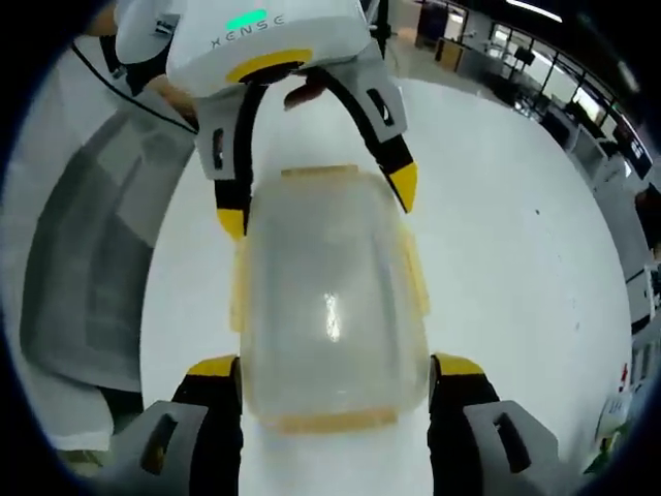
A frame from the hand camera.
(1) Does the camera see the surface at (227, 99) at a greater distance than the surface at (196, 235)? Answer in JSON.
Solution: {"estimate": false}
(2) Which is farther from the spot the photo was taken from, the surface at (512, 319) or the surface at (301, 94)? Answer in JSON.
Solution: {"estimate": "surface at (512, 319)"}
(3) What depth does the camera see the surface at (153, 308) at in cm? No need to be exact. Answer in JSON.
Solution: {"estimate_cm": 18}
(4) Could you work out the distance between the surface at (301, 94) and the surface at (196, 235) in cm? No need to be exact. Answer in JSON.
Solution: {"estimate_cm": 19}
(5) Distance of the surface at (350, 125) from the lens in cm? No need to be exact. Answer in JSON.
Solution: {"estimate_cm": 31}
(6) Quick one: depth of the surface at (203, 314) in cm? No need to be exact. Answer in JSON.
Solution: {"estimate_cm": 18}
